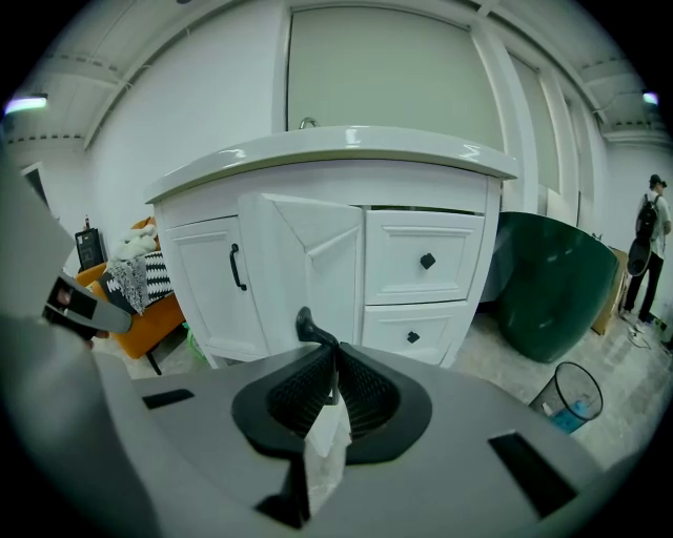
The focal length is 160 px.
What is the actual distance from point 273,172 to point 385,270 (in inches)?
12.55

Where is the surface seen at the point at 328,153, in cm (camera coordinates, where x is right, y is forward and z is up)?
(-1.2, 25.4, 20.7)

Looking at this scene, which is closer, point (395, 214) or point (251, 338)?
point (395, 214)

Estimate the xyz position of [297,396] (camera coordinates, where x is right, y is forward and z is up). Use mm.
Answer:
(-19, 66, -66)

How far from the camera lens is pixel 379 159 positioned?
0.274 m

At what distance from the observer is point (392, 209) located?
30.6cm

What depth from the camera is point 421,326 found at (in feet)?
1.272

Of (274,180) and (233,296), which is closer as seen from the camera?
(274,180)

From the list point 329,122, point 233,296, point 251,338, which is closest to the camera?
point 233,296

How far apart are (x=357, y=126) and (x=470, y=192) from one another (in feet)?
0.931

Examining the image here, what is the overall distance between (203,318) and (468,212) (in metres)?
0.838

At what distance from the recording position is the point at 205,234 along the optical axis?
343mm

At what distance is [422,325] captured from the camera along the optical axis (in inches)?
15.20

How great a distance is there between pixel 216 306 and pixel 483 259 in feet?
2.512

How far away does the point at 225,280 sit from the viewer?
0.385 metres

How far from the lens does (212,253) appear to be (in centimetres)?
36.2

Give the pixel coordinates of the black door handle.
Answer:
(309, 325)

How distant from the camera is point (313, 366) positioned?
0.269 feet
